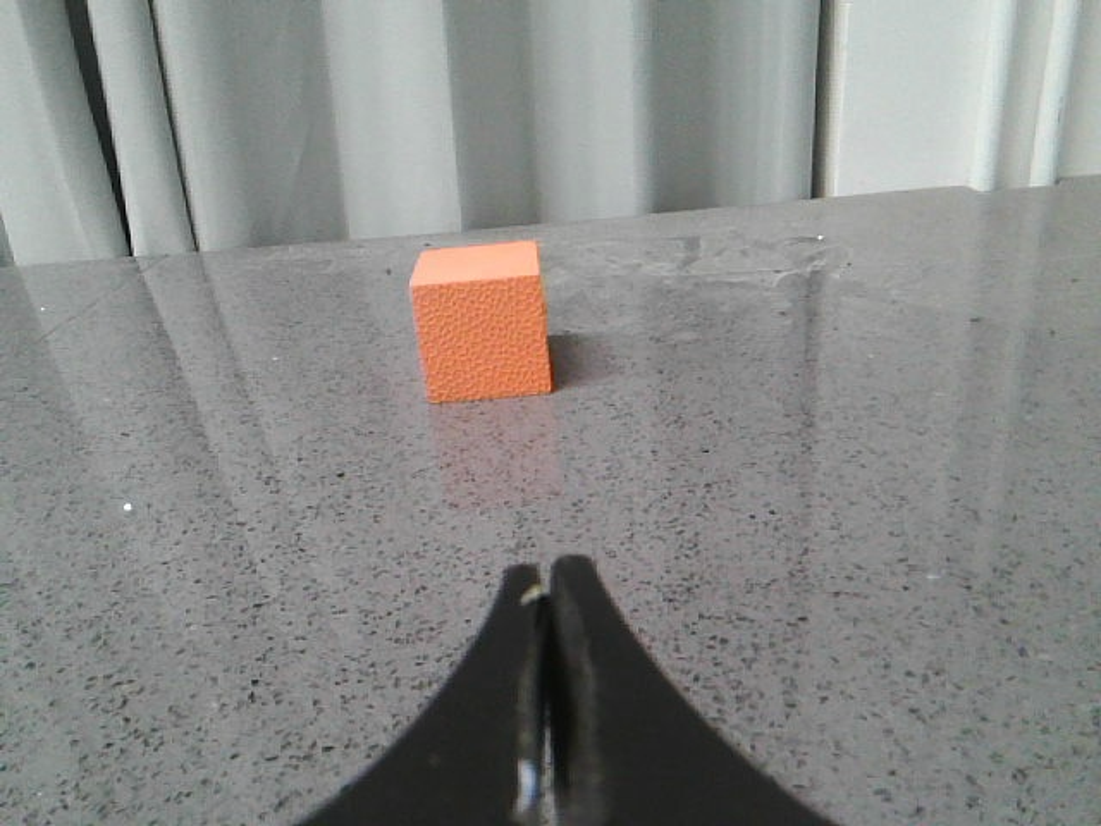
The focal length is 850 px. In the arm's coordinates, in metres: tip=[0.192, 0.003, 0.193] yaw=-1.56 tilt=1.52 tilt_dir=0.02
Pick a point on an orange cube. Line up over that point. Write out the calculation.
Orange cube: at (482, 322)
Where the gripper would land: below the picture
Gap right in the picture ≈ -0.039 m
Gap up in the picture ≈ 0.273 m
Picture right, in the arm's axes = (cos(yaw), sin(yaw)) = (cos(-1.56), sin(-1.56)) = (0.011, -1.000)
Picture up, in the arm's axes = (-sin(yaw), cos(yaw)) = (1.000, 0.011)
Move = gap right × picture right + gap up × picture up = -0.039 × (0.011, -1.000) + 0.273 × (1.000, 0.011) = (0.273, 0.042) m
Goal = tip + move = (0.192, 0.003) + (0.273, 0.042) = (0.465, 0.045) m
Length of the move = √(0.273² + 0.042²) = 0.276 m
Lined up before the move (within 0.02 m)? 0.276 ≥ 0.02, so no
